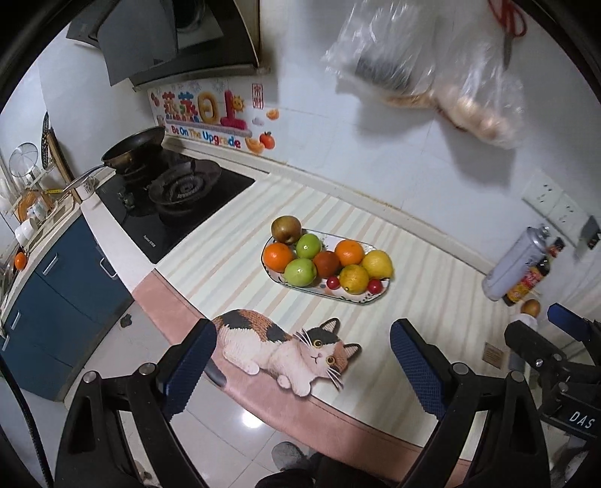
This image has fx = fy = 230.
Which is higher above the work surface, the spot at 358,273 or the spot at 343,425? the spot at 358,273
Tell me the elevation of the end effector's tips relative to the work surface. 29.8cm
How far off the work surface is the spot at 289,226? 7.7cm
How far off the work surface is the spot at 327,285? 1.8cm
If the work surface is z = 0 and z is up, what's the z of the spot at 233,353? 0.0cm
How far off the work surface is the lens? 42.2cm
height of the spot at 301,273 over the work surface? 6.2cm
